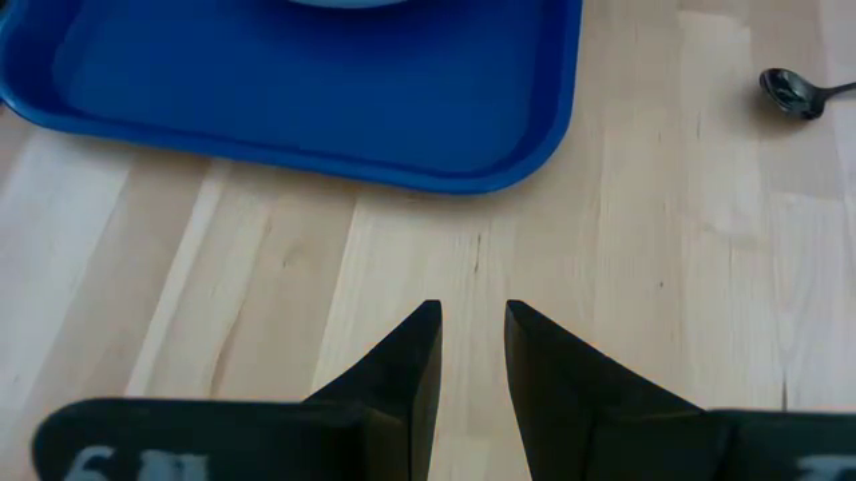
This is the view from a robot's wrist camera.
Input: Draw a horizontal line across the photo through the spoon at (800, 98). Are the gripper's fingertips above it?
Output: no
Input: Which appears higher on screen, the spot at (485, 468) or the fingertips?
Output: the fingertips
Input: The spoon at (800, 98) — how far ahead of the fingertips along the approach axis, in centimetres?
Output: about 18.1 centimetres
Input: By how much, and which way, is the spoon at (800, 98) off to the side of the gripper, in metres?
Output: 0.215 metres right
